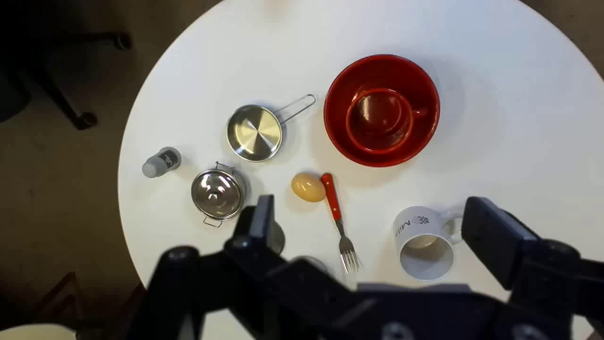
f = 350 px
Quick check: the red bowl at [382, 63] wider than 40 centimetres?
no
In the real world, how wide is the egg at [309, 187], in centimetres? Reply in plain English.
The width across the egg at [309, 187] works out to 4.3 centimetres.
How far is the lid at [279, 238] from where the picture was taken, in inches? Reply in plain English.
The lid at [279, 238] is at a depth of 25.6 inches.
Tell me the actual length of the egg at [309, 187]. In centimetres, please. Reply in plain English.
At full length, the egg at [309, 187] measures close to 6.2 centimetres.
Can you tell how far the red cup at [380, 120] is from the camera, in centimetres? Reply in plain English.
The distance between the lens and the red cup at [380, 120] is 55.0 centimetres.
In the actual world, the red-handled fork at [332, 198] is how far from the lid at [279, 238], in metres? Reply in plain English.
In the real scene, the red-handled fork at [332, 198] and the lid at [279, 238] are separated by 0.135 metres, point to point.
